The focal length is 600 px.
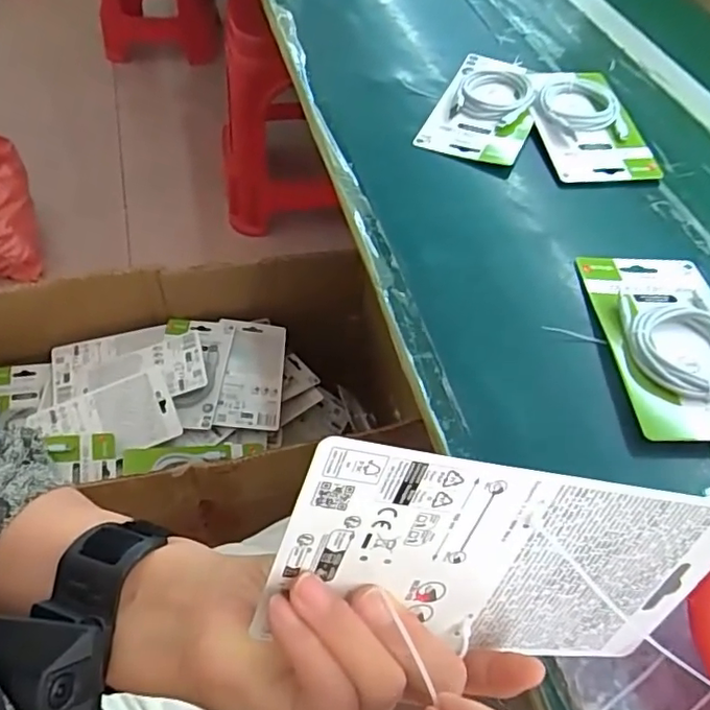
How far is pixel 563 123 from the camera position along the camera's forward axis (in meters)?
0.594

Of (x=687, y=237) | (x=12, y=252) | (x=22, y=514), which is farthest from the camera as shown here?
(x=12, y=252)

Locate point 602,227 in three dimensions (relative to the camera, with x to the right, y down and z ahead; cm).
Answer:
(21.6, -11.1, 52.6)

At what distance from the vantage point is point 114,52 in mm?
2072

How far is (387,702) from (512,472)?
94 millimetres

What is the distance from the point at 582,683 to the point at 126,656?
0.714 feet

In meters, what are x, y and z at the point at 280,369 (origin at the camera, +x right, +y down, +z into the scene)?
(-0.108, 0.020, 0.878)

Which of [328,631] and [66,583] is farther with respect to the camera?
[66,583]

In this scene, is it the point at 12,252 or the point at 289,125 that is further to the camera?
the point at 289,125

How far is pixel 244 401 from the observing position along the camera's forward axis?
835mm

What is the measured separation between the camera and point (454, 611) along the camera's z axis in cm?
23.9

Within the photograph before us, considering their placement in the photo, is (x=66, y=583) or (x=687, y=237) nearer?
(x=66, y=583)

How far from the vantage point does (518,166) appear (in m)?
0.578

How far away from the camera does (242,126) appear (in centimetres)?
148.4

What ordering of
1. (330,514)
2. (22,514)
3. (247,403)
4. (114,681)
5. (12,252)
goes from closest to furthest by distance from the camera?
(330,514) < (114,681) < (22,514) < (247,403) < (12,252)

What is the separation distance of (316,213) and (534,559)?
1.391 meters

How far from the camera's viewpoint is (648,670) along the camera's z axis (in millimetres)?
304

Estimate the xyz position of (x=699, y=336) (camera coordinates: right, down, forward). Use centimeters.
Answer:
(24.7, -1.3, 43.5)

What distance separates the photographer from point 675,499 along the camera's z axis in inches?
8.80

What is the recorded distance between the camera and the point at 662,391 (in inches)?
16.18

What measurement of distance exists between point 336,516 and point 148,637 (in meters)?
0.109

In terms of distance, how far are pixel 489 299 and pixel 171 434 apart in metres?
0.474

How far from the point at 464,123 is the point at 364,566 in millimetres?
514
